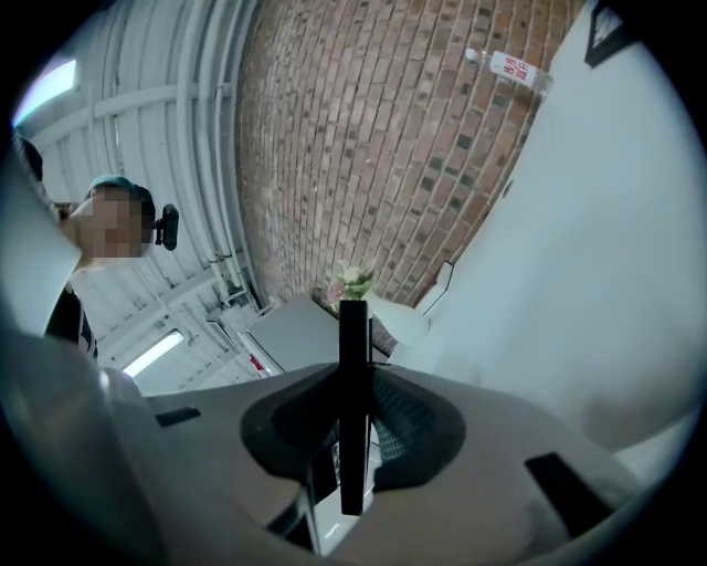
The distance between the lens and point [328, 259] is 1019 mm.
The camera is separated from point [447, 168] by 452 mm.
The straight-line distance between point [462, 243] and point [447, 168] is 270 mm.
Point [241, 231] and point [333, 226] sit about 1467 mm from each other.
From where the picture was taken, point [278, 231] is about 1199 mm away.
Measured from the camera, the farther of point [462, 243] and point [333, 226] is point [333, 226].
